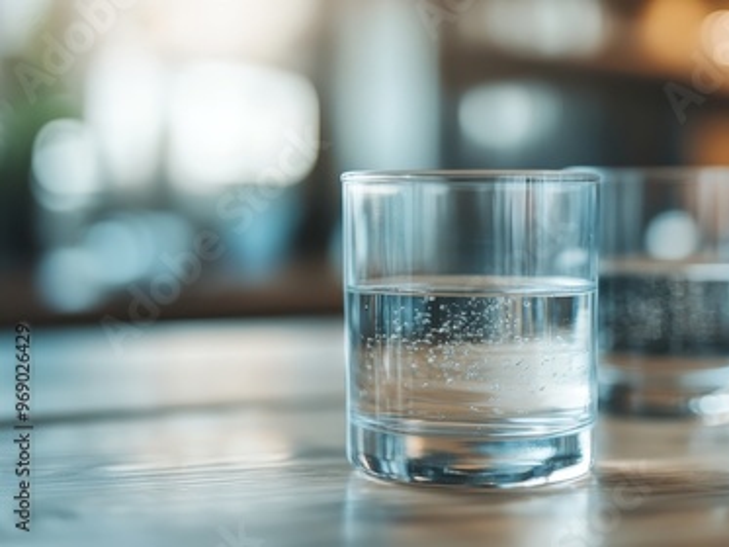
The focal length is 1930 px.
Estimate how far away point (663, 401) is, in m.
0.74
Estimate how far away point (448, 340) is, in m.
0.59
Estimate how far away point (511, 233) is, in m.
0.60
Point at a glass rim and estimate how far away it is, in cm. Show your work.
Pixel: (470, 176)
Opposite edges: (341, 176), (599, 176)
Apparent size = 599 − 341 = 258 px
True size ≈ 8.0 cm
Distance from the camera = focal length × true size / apparent size = 1930 × 8.0 / 258 = 59.8 cm
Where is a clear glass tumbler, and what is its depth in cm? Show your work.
Pixel: (471, 325)
Opposite edges: (468, 172), (475, 485)
Apparent size = √((475 − 468)² + (485 − 172)²) = 313 px
True size ≈ 9.7 cm
Distance from the camera = focal length × true size / apparent size = 1930 × 9.7 / 313 = 59.8 cm
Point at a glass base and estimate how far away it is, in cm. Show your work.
Pixel: (470, 458)
Opposite edges: (348, 454), (591, 462)
Apparent size = √((591 − 348)² + (462 − 454)²) = 243 px
True size ≈ 7.5 cm
Distance from the camera = focal length × true size / apparent size = 1930 × 7.5 / 243 = 59.6 cm
